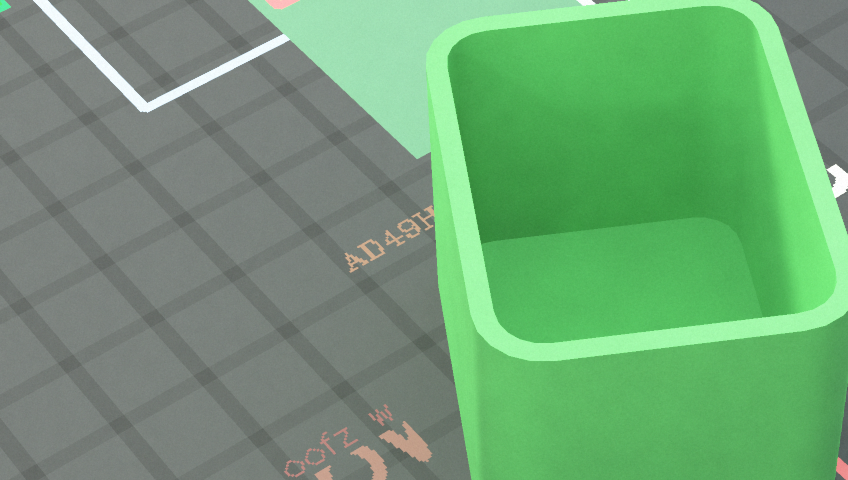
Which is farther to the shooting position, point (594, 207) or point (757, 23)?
point (594, 207)

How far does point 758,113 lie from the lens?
0.603m

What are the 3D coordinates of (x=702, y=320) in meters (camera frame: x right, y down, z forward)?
(0.072, 0.021, 0.629)

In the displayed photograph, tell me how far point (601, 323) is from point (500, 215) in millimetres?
41

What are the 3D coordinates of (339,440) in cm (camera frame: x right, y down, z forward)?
(-2.1, 5.1, 61.1)

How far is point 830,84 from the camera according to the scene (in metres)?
0.692

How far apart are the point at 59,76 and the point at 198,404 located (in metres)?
0.135

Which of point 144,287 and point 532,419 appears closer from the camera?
point 532,419

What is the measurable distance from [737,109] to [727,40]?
2.2cm

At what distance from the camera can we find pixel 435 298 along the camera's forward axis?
2.108ft

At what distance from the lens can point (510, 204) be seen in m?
0.642

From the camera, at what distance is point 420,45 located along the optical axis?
2.333ft

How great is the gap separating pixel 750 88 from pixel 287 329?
13.6 cm

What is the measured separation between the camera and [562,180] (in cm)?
63.8

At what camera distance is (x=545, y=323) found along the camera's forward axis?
631 millimetres

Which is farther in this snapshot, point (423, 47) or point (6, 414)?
point (423, 47)

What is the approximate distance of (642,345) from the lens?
1.721 feet
